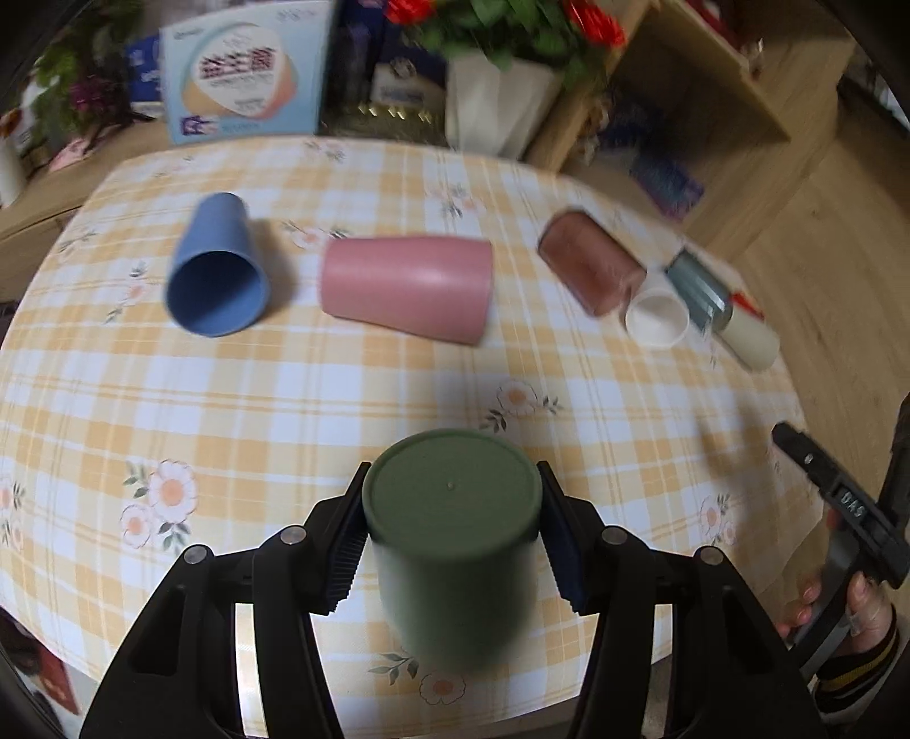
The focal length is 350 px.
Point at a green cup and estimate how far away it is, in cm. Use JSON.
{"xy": [450, 498], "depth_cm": 9.2}
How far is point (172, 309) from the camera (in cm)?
16.7
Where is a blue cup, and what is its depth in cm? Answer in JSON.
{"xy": [216, 293], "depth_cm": 20.9}
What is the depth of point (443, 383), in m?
0.237
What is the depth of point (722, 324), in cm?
36.2
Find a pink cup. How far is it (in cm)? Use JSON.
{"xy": [425, 286], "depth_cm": 20.0}
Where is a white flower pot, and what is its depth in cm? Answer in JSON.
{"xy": [494, 108], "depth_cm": 36.4}
